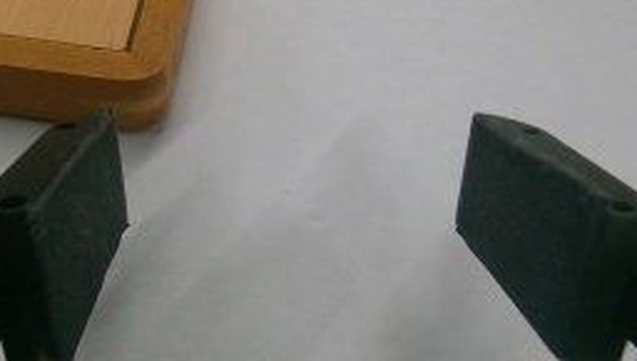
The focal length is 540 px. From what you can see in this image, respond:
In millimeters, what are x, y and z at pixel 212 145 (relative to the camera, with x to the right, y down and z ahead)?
(-26, -9, 132)

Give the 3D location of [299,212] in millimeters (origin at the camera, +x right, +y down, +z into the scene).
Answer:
(-5, 8, 128)

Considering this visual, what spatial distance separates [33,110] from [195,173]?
0.04m

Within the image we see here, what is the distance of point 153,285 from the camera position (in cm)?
11.3

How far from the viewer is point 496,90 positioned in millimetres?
159

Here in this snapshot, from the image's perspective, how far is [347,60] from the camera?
0.504 feet

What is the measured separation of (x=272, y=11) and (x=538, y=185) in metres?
0.10

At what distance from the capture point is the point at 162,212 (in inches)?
4.76

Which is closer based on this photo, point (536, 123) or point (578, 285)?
point (578, 285)

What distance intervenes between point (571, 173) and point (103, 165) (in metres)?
0.07

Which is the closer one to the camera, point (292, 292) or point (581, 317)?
point (581, 317)

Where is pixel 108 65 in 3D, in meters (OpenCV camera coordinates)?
(-0.047, -0.026, 0.116)

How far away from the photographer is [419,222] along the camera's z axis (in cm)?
13.4

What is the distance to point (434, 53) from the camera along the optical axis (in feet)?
0.53

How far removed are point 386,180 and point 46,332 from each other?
8.8cm

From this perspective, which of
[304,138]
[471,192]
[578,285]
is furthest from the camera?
[304,138]

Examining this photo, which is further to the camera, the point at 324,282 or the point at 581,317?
the point at 324,282

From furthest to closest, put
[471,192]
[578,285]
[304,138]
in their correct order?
[304,138], [471,192], [578,285]

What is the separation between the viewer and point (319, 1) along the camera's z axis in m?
0.16

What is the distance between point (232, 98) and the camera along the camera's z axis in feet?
0.46

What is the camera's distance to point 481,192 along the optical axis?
0.337 ft
